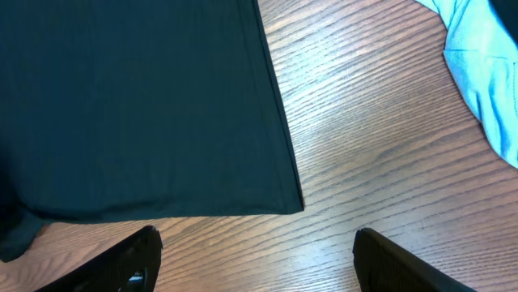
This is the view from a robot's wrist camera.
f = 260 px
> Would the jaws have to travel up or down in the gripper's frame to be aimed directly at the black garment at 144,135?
In the gripper's frame, pointing straight at the black garment at 144,135 requires the gripper to move down.
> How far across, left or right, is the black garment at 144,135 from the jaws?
Roughly 147 millimeters left for the black garment at 144,135.
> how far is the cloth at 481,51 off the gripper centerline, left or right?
It comes to 178 millimeters right.
